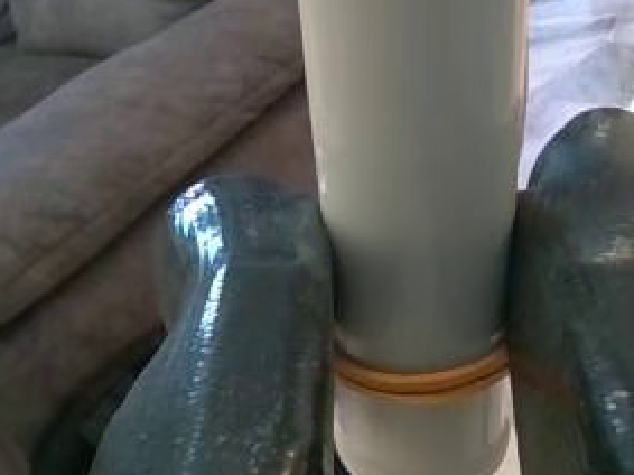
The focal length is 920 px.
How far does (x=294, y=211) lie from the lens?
94mm

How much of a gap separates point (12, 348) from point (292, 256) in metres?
0.794

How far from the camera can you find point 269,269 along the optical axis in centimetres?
8.2

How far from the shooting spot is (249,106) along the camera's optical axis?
2.953 ft

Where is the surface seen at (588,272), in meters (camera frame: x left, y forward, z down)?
(-0.024, 0.080, 0.003)

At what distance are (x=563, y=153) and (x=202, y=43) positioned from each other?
849 mm

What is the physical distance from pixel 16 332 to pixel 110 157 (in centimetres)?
17.4

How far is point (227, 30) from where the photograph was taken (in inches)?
36.33

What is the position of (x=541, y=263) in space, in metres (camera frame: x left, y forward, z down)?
(-0.021, 0.085, 0.002)

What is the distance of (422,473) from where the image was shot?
0.110 meters

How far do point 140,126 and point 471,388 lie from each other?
2.562ft

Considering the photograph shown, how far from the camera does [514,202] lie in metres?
0.092

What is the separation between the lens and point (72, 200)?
82.4cm

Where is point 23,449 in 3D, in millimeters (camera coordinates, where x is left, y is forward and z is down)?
(263, 850, 189)

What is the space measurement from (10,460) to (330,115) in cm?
85.1

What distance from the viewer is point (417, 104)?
0.260 ft

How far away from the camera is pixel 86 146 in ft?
2.753
